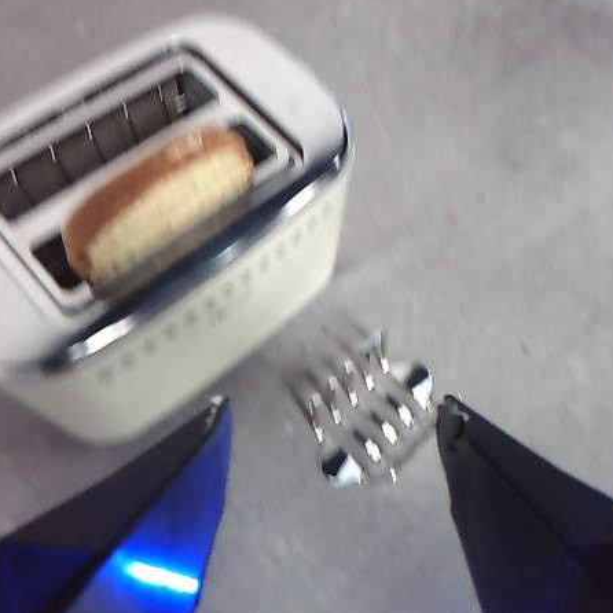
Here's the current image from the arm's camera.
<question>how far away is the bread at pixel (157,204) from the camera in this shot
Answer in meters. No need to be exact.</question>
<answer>0.31 m</answer>
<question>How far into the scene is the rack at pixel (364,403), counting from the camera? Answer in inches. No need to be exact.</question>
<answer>19 in</answer>
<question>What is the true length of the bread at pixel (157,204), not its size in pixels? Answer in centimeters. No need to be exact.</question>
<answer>11 cm</answer>
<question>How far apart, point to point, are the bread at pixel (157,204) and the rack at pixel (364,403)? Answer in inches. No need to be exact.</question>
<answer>10 in</answer>
